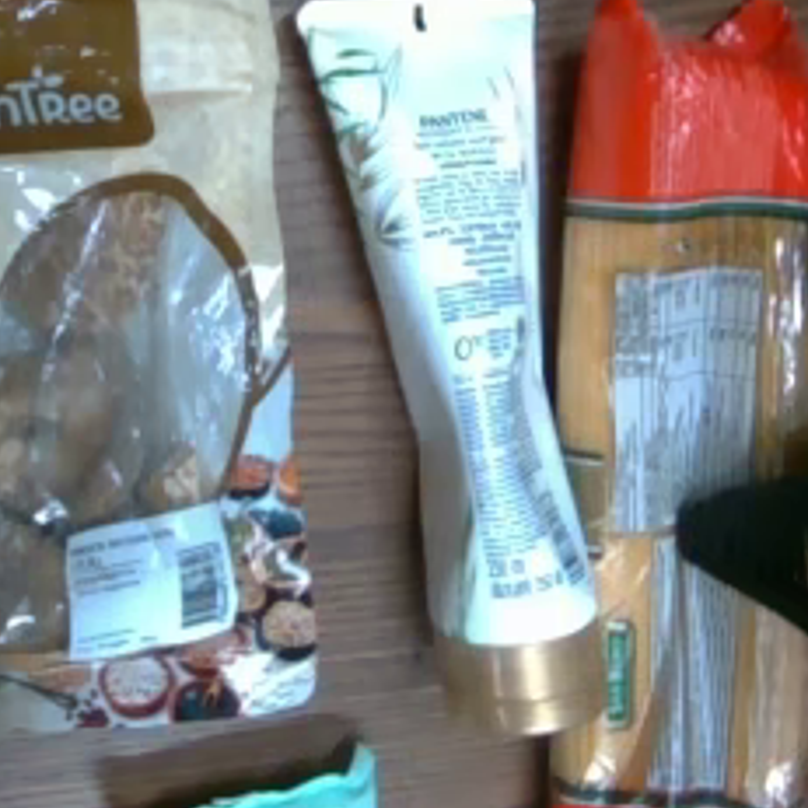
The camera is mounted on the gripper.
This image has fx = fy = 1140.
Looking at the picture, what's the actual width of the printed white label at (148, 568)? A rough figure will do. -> Best guess: 45mm.
